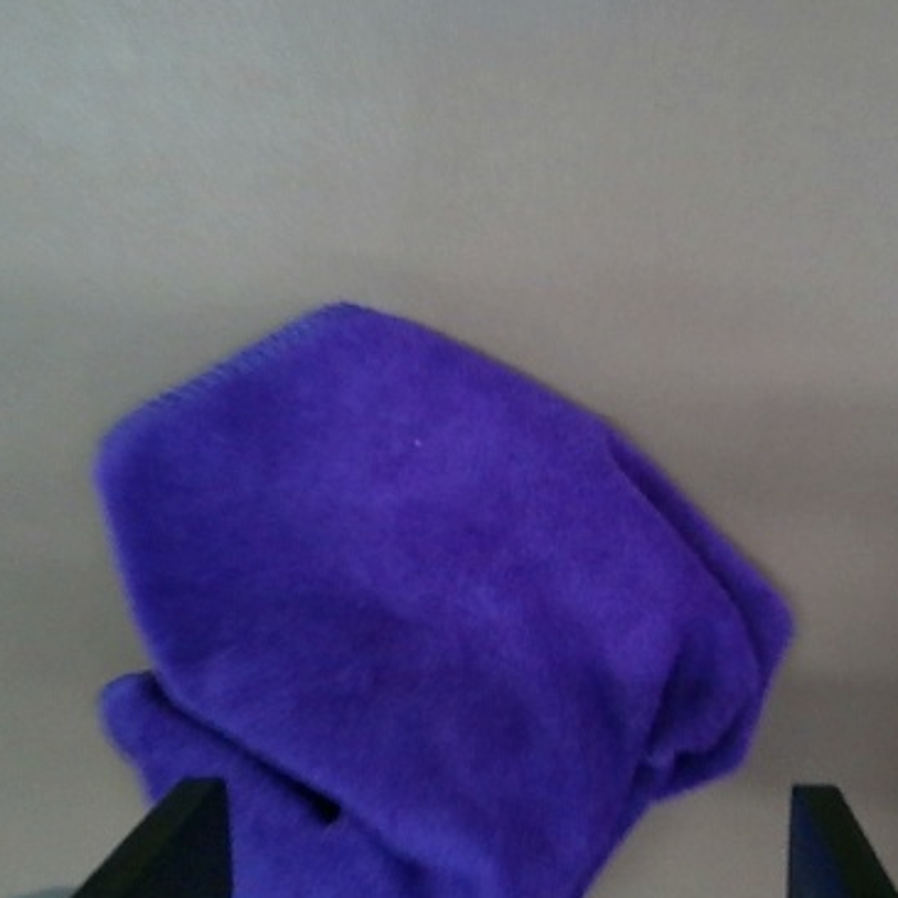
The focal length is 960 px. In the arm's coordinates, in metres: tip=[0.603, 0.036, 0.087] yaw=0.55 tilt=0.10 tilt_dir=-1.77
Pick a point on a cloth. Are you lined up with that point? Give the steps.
Cloth: at (441, 623)
Spot straight below the gripper: (554, 645)
Offset right in the image ≈ -0.029 m
Offset up in the image ≈ 0.005 m
Image right, in the arm's axes = (cos(yaw), sin(yaw)) = (cos(0.55), sin(0.55)) = (0.853, 0.523)
Image up, in the arm's axes = (-sin(yaw), cos(yaw)) = (-0.523, 0.853)
Move = offset right × image right + offset up × image up = -0.029 × (0.853, 0.523) + 0.005 × (-0.523, 0.853) = (-0.027, -0.011) m
Target = tip + move = (0.603, 0.036) + (-0.027, -0.011) = (0.576, 0.025) m
Length of the move = √((-0.027)² + (-0.011)²) = 0.029 m
Lined up (within 0.02 m)? 0.029 ≥ 0.02, so no
